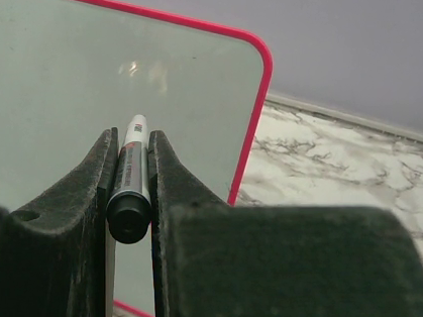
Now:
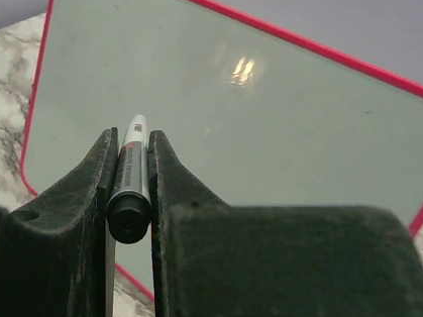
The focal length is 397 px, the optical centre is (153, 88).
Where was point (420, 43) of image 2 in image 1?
[263, 6]
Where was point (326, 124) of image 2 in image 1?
[168, 77]
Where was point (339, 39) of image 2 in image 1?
[200, 14]
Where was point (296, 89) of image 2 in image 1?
[138, 52]
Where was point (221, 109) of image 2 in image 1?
[82, 84]
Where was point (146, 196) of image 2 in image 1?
on the gripper
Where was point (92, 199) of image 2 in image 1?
on the gripper
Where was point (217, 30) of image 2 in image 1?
[63, 13]
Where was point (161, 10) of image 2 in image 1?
[9, 4]
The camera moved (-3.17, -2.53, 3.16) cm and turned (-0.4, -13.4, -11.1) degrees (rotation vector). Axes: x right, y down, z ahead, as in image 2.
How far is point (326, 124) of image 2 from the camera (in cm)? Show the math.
Match in image 1: (168, 77)
Lens distortion: small
Corrected for the turn = (168, 77) rotated by (0.4, 13.4, 11.1) degrees = (265, 86)
Shift in x = 265 − 326 = -61 px
Pixels from centre = 265 − 153 = 112 px
Depth = (focal length × move right − pixels from centre × move ahead) ÷ shift = (397 × (-3.17) − 112 × 3.16) ÷ (-61) = (-1258.49 − 353.92) ÷ (-61) = -1612.41 ÷ (-61) = 26.4 cm
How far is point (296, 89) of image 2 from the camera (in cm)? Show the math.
Match in image 1: (138, 52)
Lens distortion: small
Corrected for the turn = (138, 52) rotated by (0.4, 13.4, 11.1) degrees = (239, 55)
Shift in x = 239 − 296 = -57 px
Pixels from centre = 239 − 153 = 86 px
Depth = (focal length × move right − pixels from centre × move ahead) ÷ shift = (397 × (-3.17) − 86 × 3.16) ÷ (-57) = (-1258.49 − 271.76) ÷ (-57) = -1530.25 ÷ (-57) = 26.8 cm
